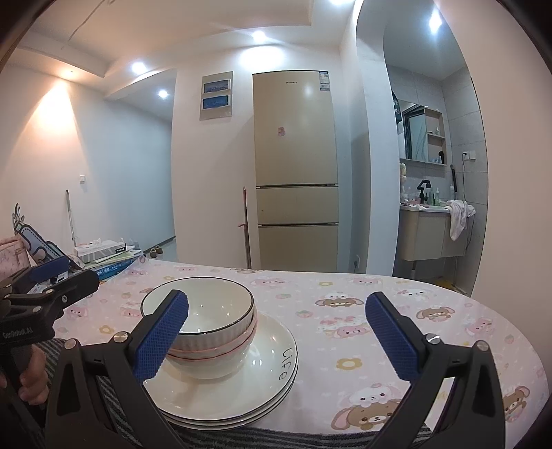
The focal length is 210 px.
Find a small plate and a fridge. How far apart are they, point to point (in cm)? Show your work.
Small plate: pixel (233, 396), depth ≈ 17.2 cm
Fridge: pixel (296, 159), depth ≈ 125.9 cm
Gap in the image plane ≈ 64.1 cm
Depth gap = 125.9 - 17.2 = 108.7 cm
Distance = sqrt(gap in the image plane^2 + depth gap^2) = sqrt(64.1^2 + 108.7^2) = 126.2 cm
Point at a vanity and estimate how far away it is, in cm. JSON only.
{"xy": [424, 231], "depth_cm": 132.8}
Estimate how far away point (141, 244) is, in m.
2.890
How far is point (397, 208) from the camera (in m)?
1.333
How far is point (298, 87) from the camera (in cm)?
115.4
